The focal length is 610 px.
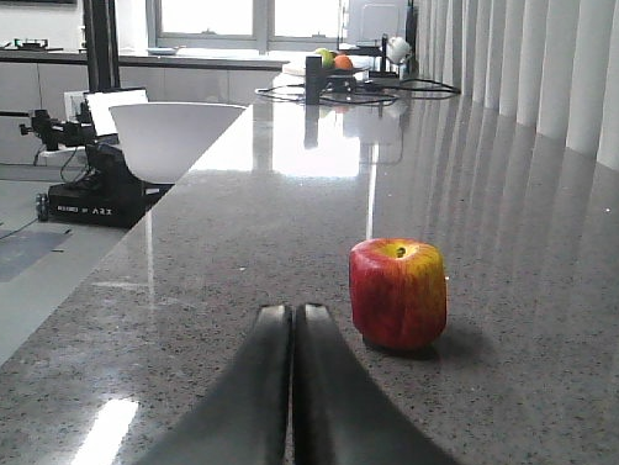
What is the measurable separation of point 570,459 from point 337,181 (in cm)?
55.5

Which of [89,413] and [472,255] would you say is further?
[472,255]

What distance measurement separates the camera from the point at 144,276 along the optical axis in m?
0.511

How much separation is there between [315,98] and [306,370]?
1674 millimetres

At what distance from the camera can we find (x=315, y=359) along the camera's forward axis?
100 millimetres

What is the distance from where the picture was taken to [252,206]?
0.717 meters

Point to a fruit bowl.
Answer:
[333, 59]

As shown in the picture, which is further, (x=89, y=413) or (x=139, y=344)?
(x=139, y=344)

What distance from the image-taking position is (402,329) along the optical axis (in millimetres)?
400

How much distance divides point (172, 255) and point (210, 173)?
0.335 m

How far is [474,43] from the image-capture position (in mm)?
1897

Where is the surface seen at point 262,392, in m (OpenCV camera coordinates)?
(-0.007, 0.023, 0.089)

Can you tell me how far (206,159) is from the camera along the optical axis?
977 millimetres

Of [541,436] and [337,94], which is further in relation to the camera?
[337,94]

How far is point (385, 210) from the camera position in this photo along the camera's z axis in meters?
0.721

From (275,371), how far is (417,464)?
2.9 cm

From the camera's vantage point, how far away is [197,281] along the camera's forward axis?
504mm

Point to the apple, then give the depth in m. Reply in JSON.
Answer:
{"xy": [400, 295], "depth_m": 0.393}

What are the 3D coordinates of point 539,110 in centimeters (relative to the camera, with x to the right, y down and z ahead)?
(47.3, -25.3, 126.3)
